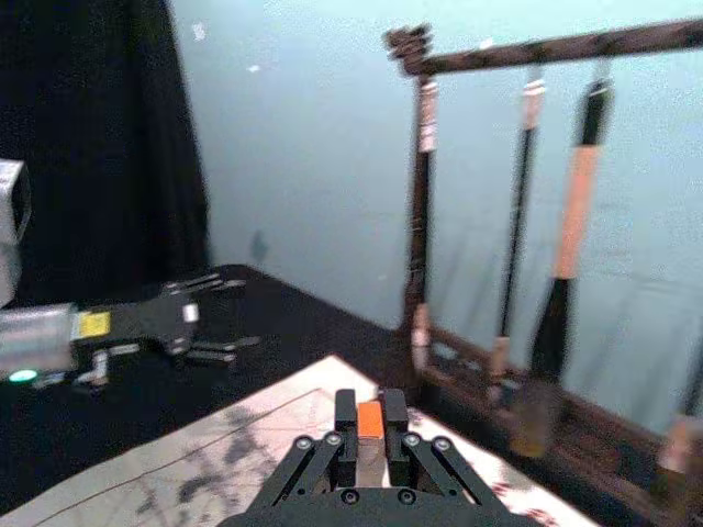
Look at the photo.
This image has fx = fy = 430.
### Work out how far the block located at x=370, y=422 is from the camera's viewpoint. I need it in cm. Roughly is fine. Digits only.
15

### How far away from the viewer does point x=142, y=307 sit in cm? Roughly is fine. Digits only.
38

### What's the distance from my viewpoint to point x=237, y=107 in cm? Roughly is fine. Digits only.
79

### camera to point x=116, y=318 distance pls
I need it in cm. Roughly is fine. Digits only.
37

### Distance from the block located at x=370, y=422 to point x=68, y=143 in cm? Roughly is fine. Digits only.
87

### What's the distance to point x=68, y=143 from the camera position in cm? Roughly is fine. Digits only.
78

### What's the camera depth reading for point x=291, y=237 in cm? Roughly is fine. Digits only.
76

